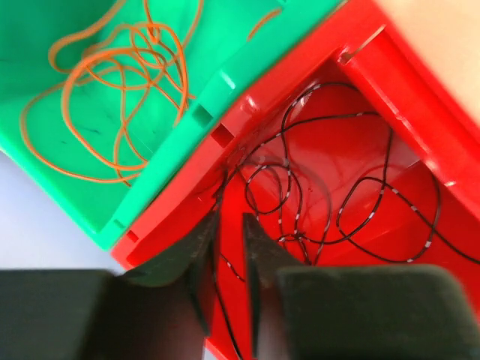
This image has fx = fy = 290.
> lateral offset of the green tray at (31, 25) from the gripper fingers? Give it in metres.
Left 0.103 metres.
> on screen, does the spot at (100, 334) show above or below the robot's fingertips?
Below.
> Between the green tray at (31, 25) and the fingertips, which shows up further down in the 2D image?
The fingertips.
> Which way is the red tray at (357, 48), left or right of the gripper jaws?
Right.
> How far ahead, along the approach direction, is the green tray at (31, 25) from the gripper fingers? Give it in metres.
0.077 metres.
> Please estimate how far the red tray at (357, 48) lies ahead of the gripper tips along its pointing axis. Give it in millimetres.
21 millimetres.
